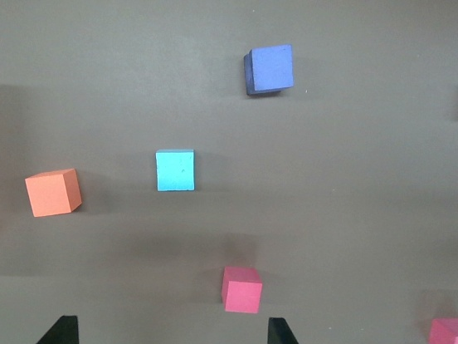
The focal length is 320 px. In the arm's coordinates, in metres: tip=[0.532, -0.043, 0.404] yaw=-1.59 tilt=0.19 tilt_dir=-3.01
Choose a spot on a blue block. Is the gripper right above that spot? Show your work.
Blue block: at (174, 164)
Spot straight below the gripper: (181, 182)
Offset right in the picture ≈ -0.011 m
Offset up in the picture ≈ 0.030 m
Picture right, in the arm's axes = (cos(yaw), sin(yaw)) = (cos(-1.59), sin(-1.59)) = (-0.019, -1.000)
Picture up, in the arm's axes = (-sin(yaw), cos(yaw)) = (1.000, -0.019)
Move = offset right · picture right + offset up · picture up = -0.011 · (-0.019, -1.000) + 0.030 · (1.000, -0.019) = (0.030, 0.010) m
Goal = tip + move = (0.532, -0.043) + (0.030, 0.010) = (0.562, -0.033) m
Distance to move = √(0.030² + 0.010²) = 0.032 m
Lined up (within 0.02 m)? 0.032 ≥ 0.02, so no
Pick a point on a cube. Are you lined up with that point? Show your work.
Cube: at (243, 284)
Spot straight below the gripper: (181, 182)
Offset right in the picture ≈ 0.100 m
Offset up in the picture ≈ -0.178 m
Picture right, in the arm's axes = (cos(yaw), sin(yaw)) = (cos(-1.59), sin(-1.59)) = (-0.019, -1.000)
Picture up, in the arm's axes = (-sin(yaw), cos(yaw)) = (1.000, -0.019)
Move = offset right · picture right + offset up · picture up = 0.100 · (-0.019, -1.000) + (-0.178) · (1.000, -0.019) = (-0.180, -0.097) m
Goal = tip + move = (0.532, -0.043) + (-0.180, -0.097) = (0.352, -0.140) m
Distance to move = √((-0.180)² + (-0.097)²) = 0.204 m
Lined up (within 0.02 m)? 0.204 ≥ 0.02, so no
